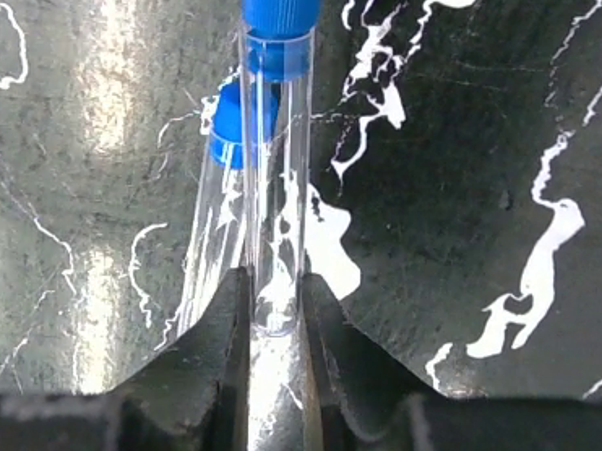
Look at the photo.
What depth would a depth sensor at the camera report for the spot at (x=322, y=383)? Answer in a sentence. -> The estimated depth of the spot at (x=322, y=383) from the camera is 8.5 cm.
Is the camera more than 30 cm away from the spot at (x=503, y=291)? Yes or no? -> no
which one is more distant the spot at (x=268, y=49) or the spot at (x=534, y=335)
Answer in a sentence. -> Between the spot at (x=268, y=49) and the spot at (x=534, y=335), the one lying at greater depth is the spot at (x=534, y=335).
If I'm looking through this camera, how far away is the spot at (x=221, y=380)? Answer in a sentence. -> From the look of it, the spot at (x=221, y=380) is 8.4 cm from the camera.
